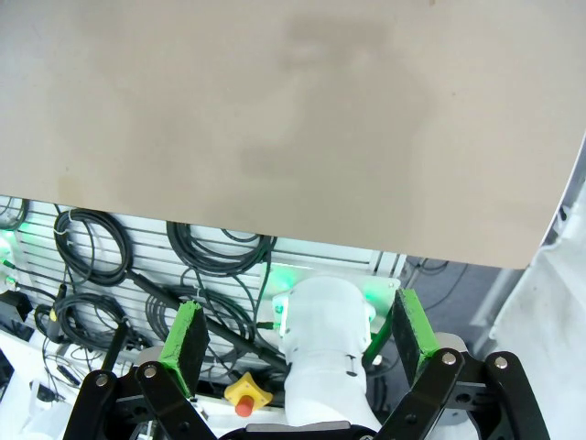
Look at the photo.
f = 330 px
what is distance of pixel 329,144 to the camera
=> 30.2 cm
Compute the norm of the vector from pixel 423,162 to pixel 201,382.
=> 72.9 cm
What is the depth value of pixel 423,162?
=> 30.3 cm
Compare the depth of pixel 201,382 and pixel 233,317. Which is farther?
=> pixel 201,382
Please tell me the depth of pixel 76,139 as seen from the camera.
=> 31.1 cm
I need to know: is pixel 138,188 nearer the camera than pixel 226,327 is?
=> yes
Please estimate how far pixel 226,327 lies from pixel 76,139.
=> 44.3 cm
